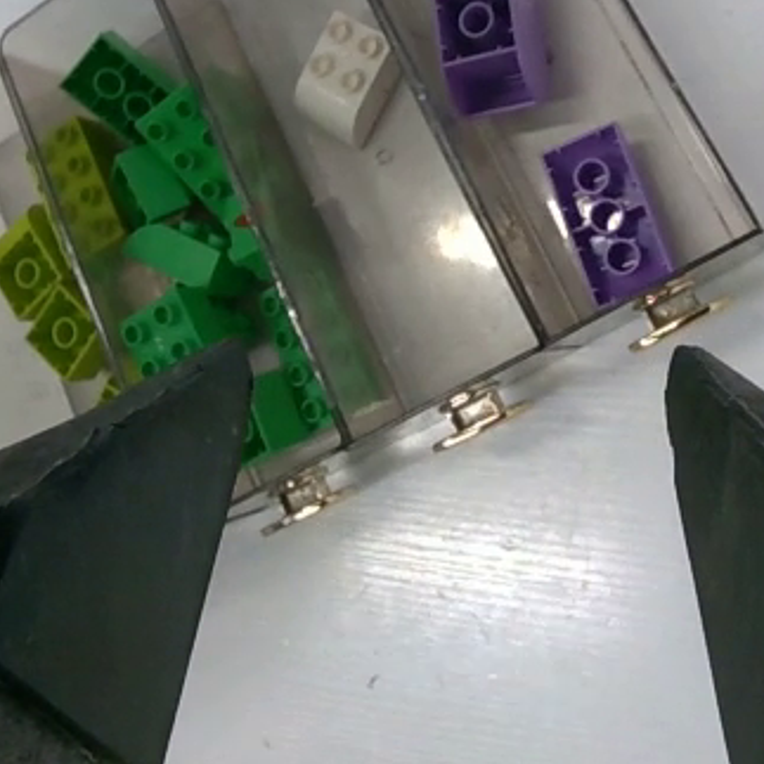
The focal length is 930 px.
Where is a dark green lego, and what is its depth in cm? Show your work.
Position in the image: (119, 81)
Edge pixels: (95, 115), (141, 54)
Size in pixels = sqrt((141 - 95)^2 + (115 - 54)^2) = 76 px
Physical size ≈ 3.6 cm
Distance = focal length * physical size / size in pixels = 930 * 3.6 / 76 = 44.1 cm
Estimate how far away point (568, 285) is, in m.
0.367
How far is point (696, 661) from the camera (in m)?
0.343
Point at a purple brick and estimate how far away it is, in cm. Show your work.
Position in the image: (601, 199)
Edge pixels: (569, 230), (646, 200)
Size in pixels = sqrt((646 - 569)^2 + (230 - 200)^2) = 83 px
Physical size ≈ 3.1 cm
Distance = focal length * physical size / size in pixels = 930 * 3.1 / 83 = 34.7 cm
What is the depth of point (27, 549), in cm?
8.1
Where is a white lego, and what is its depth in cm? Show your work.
Position in the image: (351, 74)
Edge pixels: (310, 59), (387, 100)
Size in pixels = sqrt((387 - 310)^2 + (100 - 59)^2) = 87 px
Physical size ≈ 3.6 cm
Distance = focal length * physical size / size in pixels = 930 * 3.6 / 87 = 38.5 cm
